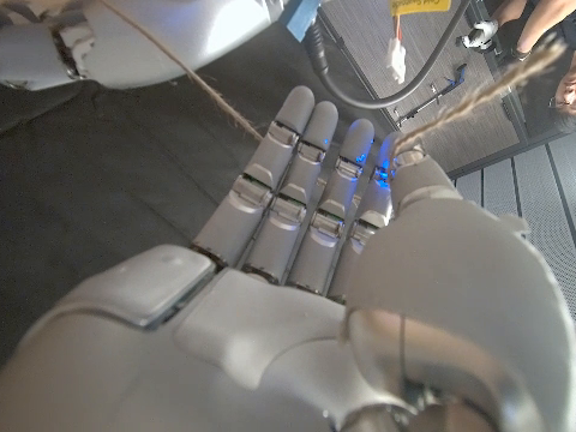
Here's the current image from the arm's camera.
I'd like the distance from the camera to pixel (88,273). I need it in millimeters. Approx. 442mm
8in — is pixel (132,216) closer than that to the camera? No
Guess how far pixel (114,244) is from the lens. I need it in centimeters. Approx. 46.8cm
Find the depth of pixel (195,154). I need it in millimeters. Approx. 580mm
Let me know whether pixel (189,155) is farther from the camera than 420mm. Yes
